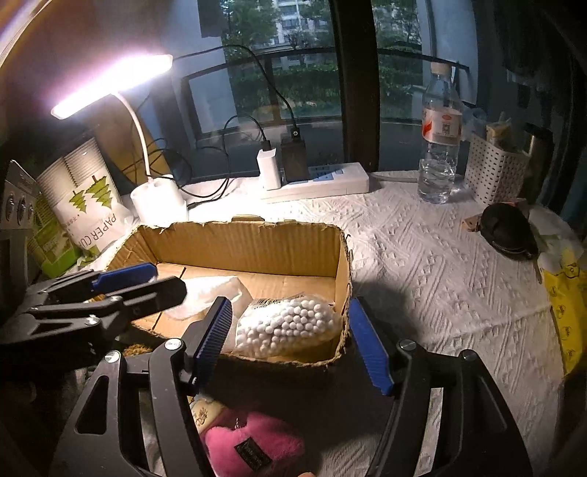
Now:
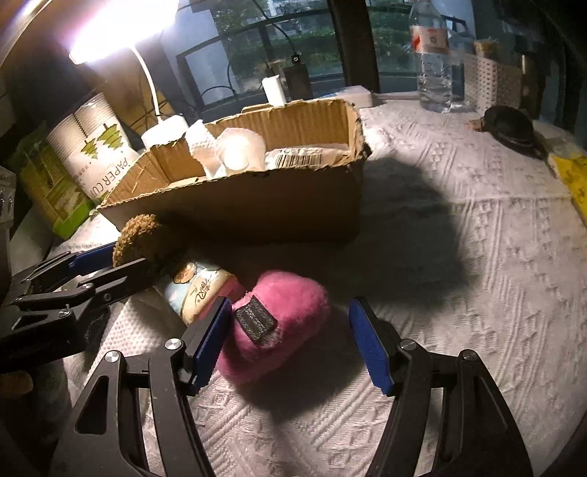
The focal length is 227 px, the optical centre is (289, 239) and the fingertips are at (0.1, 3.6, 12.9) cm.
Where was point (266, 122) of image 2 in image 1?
[256, 236]
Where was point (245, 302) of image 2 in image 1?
[242, 439]
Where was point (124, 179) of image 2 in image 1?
[114, 260]
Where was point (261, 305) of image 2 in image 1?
[257, 446]
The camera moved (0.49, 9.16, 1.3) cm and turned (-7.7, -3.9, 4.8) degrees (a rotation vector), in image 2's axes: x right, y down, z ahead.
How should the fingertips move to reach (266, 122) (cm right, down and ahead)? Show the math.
In image 1: (256, 236)
Lens distortion: too large to triangulate
Depth ≈ 21.5 cm
Right of the camera ≈ -2.5 cm
Down from the camera ≈ -12.4 cm
Offset = (right, down, depth) − fingertips = (-2.5, -12.4, 21.5) − (0.1, 3.6, 12.9) = (-2.6, -16.0, 8.6) cm
Is that point where the fingertips would close? no
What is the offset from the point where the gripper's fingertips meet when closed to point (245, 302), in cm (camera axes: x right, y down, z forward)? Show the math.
In image 1: (242, 439)
Lens distortion: too large to triangulate
Depth ≈ 11.0 cm
Right of the camera ≈ -2.3 cm
Down from the camera ≈ 3.2 cm
Offset = (right, down, depth) − fingertips = (-2.3, 3.2, 11.0) − (0.1, 3.6, 12.9) = (-2.4, -0.4, -1.9) cm
Is that point where the fingertips would close? maybe
